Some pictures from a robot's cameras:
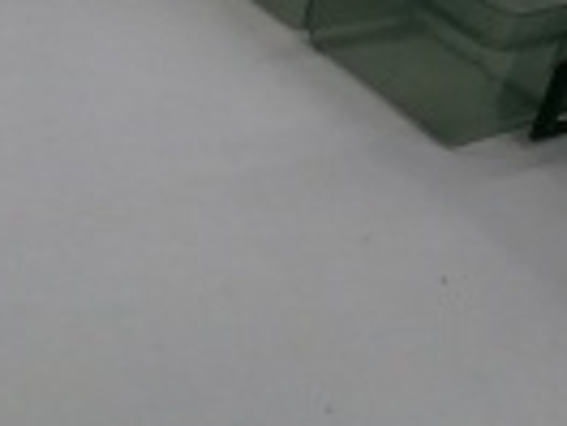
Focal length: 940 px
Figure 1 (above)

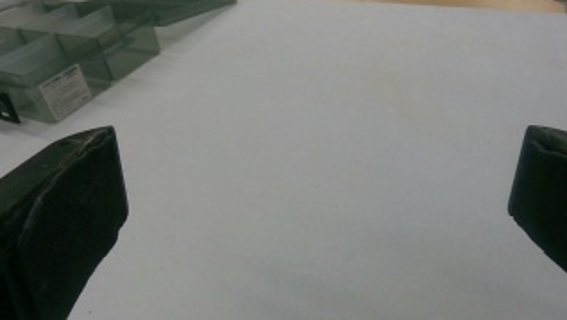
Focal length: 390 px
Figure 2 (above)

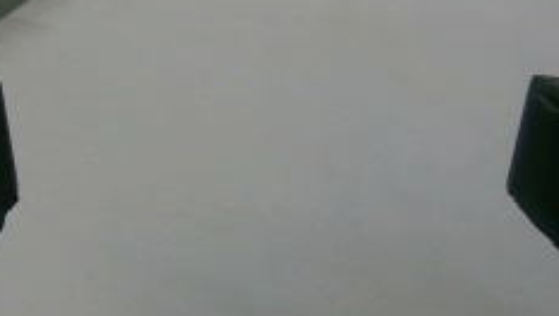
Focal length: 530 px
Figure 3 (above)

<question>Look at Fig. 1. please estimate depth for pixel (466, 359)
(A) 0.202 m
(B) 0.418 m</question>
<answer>A</answer>
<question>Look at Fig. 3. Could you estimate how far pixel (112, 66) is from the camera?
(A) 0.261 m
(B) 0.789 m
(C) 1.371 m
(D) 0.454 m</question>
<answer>A</answer>
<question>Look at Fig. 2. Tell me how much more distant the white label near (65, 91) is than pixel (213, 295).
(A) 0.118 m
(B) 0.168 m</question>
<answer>A</answer>
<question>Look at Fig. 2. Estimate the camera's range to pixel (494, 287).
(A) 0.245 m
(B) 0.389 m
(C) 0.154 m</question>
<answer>C</answer>
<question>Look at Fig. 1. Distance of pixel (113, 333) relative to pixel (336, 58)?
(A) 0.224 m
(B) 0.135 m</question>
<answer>B</answer>
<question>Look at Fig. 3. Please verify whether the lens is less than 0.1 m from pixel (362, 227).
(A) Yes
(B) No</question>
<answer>B</answer>
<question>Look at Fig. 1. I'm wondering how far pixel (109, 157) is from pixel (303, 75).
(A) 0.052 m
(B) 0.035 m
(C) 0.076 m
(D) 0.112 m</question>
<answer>C</answer>
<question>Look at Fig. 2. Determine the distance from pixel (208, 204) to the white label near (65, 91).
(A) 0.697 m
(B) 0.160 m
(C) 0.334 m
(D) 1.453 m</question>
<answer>B</answer>
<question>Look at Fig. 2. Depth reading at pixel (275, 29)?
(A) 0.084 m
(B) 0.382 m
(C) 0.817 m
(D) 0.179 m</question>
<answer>B</answer>
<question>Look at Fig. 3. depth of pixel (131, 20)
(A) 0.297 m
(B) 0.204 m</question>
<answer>A</answer>
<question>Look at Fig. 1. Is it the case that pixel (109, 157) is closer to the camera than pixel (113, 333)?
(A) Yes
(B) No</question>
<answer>B</answer>
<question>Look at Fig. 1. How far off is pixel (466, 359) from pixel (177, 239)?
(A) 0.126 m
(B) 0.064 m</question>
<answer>B</answer>
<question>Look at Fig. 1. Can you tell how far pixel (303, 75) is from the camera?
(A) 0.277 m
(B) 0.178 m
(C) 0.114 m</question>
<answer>A</answer>
